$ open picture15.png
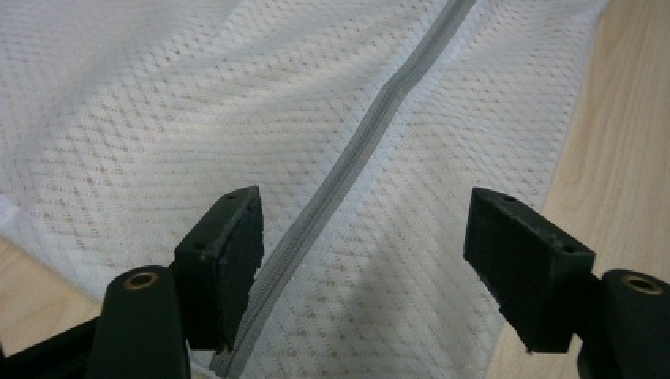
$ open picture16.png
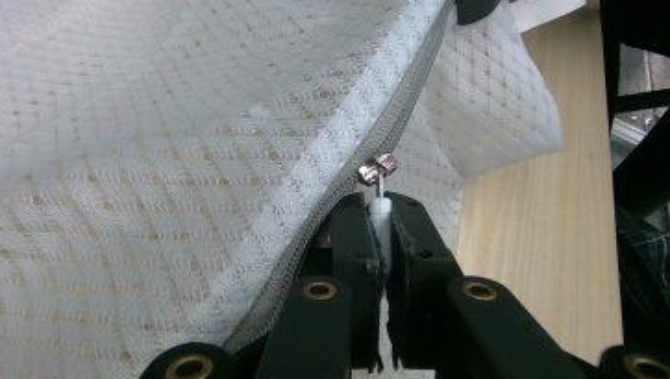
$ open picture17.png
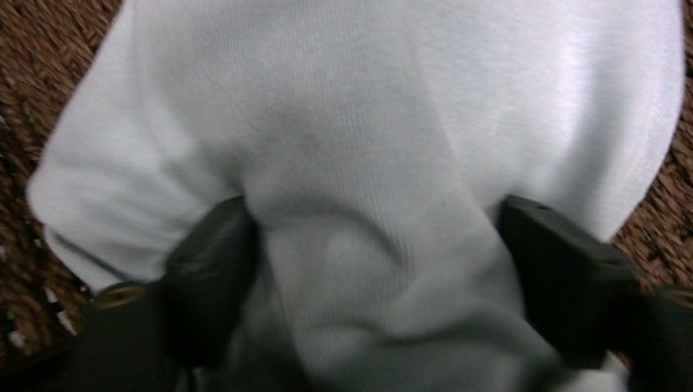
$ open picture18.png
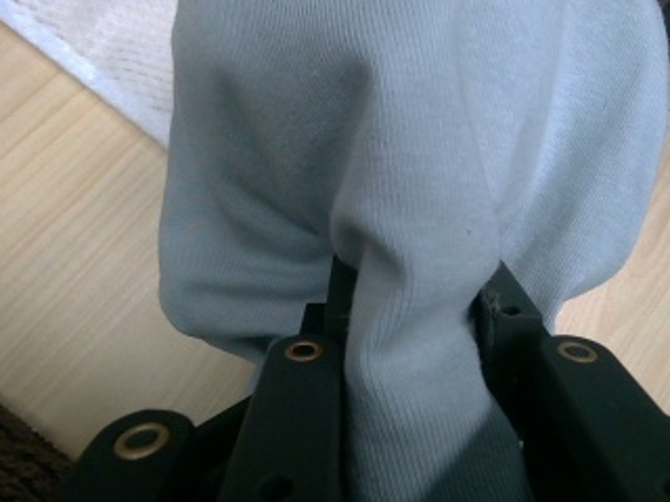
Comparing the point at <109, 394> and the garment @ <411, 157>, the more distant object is the point at <109, 394>.
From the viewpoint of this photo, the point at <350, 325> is 0.076 meters away.
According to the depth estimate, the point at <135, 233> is 0.221 meters from the camera.
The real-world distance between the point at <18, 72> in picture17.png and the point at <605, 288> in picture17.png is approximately 0.184 meters.
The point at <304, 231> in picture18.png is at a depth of 0.107 meters.
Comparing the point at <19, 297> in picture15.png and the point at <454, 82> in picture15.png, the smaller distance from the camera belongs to the point at <19, 297> in picture15.png.
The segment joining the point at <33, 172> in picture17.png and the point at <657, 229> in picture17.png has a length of 0.207 meters.
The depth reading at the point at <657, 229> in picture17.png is 0.110 meters.
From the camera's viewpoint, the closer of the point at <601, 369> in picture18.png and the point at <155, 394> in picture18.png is the point at <601, 369> in picture18.png.
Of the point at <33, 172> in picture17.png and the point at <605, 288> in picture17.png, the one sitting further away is the point at <33, 172> in picture17.png.
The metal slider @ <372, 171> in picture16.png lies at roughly 0.105 meters from the camera.
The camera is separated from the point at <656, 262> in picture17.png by 0.110 meters.
